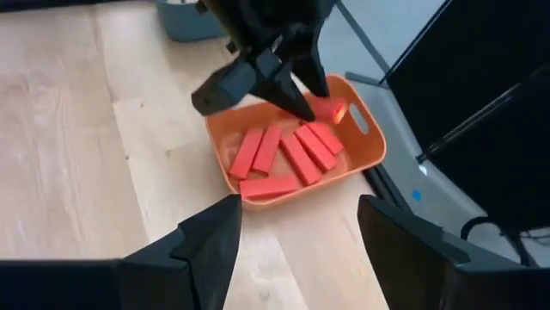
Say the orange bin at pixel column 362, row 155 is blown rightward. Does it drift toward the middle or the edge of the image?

The edge.

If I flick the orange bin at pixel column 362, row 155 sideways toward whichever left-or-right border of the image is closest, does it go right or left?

Right.

